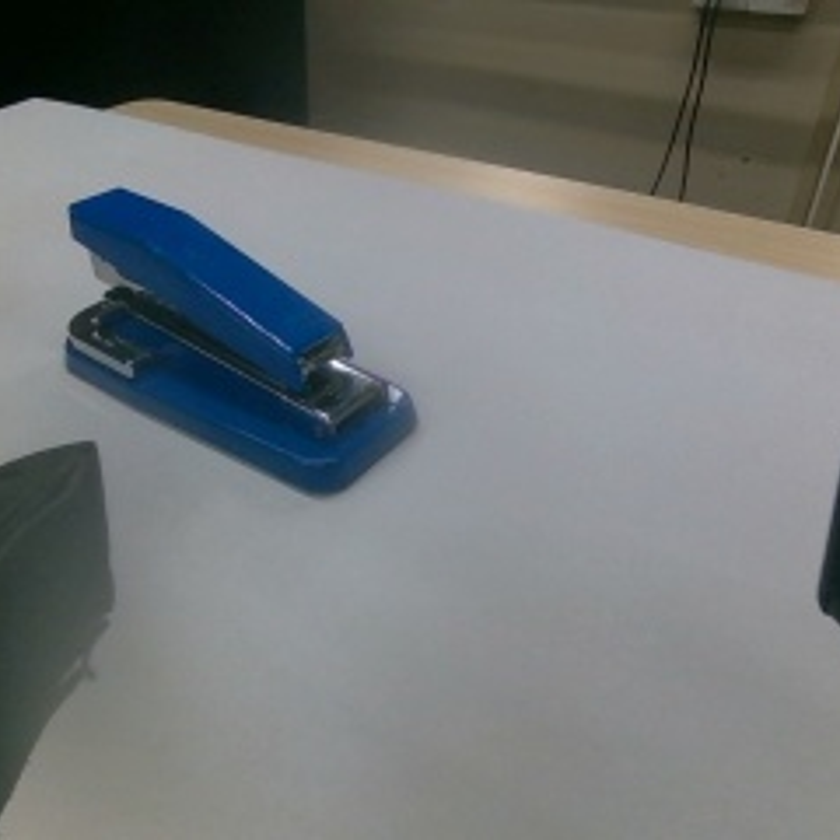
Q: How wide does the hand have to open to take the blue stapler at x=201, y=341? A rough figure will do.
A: 0.06 m
